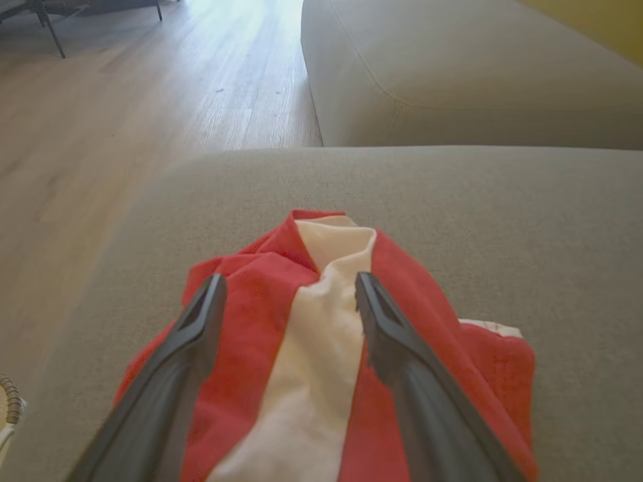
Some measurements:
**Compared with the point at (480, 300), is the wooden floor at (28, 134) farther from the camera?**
yes

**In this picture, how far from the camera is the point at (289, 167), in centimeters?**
30.6 centimeters.

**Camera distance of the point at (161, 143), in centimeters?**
Roughly 95.5 centimeters from the viewpoint.

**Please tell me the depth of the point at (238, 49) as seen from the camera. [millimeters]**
Roughly 1520 millimeters from the viewpoint.

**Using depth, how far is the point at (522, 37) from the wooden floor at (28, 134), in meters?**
Somewhere around 1.383 meters.

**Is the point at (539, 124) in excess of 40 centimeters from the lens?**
yes

